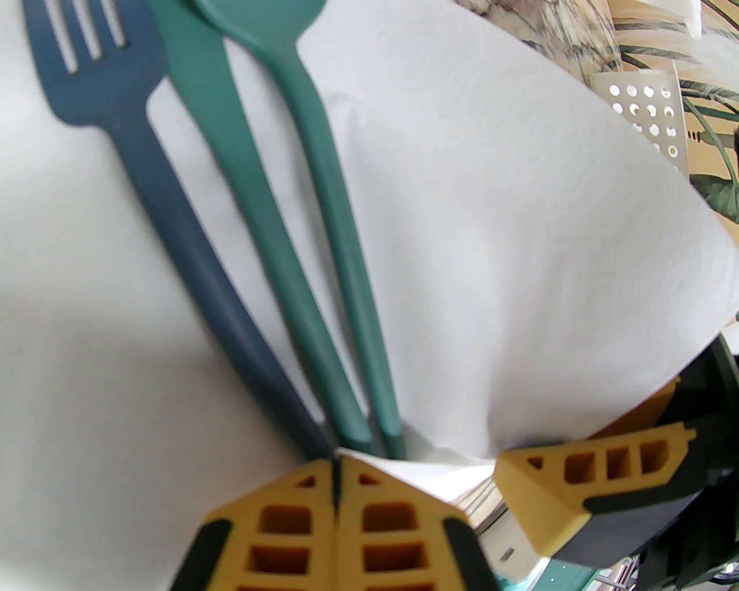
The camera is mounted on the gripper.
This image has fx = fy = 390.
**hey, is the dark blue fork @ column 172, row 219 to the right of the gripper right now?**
Nope

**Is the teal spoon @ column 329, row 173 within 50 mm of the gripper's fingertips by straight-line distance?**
Nope

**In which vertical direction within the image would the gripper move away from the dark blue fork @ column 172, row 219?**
Down

